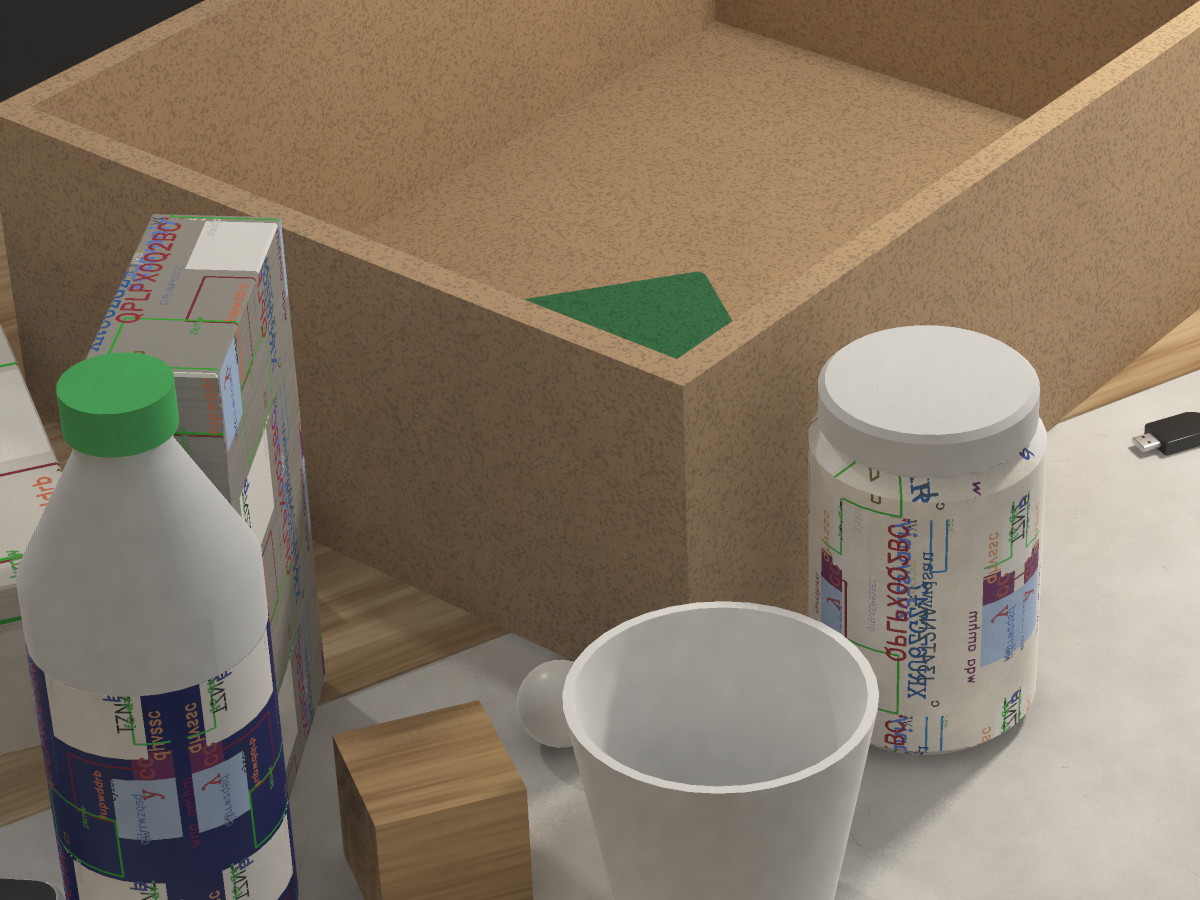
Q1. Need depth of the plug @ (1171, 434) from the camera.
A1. 1148 millimeters

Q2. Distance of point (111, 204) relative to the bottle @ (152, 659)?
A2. 286 millimeters

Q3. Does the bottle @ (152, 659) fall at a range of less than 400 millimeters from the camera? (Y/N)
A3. N

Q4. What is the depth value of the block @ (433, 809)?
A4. 930 millimeters

